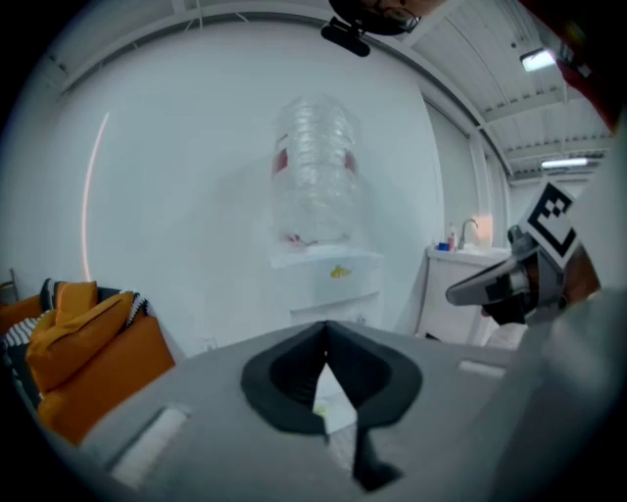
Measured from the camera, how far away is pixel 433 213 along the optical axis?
2.844 ft

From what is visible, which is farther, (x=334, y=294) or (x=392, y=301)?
(x=392, y=301)

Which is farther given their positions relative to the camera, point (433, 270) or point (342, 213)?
point (433, 270)

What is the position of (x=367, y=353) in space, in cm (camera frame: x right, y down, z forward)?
(2.6, 5.6, 6.7)

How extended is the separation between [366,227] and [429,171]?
75.1 cm

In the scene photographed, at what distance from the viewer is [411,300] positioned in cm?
83.1

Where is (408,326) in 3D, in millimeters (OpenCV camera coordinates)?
(598, 513, 839)

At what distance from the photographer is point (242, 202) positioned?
0.53 m

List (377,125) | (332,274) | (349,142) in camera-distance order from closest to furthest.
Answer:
(332,274) < (349,142) < (377,125)

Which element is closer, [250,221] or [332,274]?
[332,274]

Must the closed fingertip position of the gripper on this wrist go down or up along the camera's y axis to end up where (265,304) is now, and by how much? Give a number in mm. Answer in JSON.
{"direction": "down", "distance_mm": 174}

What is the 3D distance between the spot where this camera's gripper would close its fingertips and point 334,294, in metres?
0.20

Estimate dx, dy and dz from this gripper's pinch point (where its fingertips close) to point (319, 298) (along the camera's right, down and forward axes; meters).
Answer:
(-0.005, 0.048, 0.187)

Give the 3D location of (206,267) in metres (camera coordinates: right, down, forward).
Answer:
(-0.445, 0.070, 0.503)

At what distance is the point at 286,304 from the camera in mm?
279

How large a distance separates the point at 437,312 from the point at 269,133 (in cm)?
137.2

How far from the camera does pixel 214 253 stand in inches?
20.09

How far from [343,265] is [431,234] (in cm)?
91.0

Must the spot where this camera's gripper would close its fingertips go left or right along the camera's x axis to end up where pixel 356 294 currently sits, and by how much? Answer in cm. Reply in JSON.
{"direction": "right", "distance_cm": 7.9}

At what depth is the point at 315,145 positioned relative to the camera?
1.082 ft

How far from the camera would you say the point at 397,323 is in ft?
2.64

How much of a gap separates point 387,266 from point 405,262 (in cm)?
14.0

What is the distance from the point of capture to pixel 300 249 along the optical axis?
14.21 inches

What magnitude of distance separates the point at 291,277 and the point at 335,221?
171 mm

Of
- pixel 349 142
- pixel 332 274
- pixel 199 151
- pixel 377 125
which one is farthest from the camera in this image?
pixel 377 125

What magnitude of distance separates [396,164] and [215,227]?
99.9cm

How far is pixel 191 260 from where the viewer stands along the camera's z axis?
0.48 m
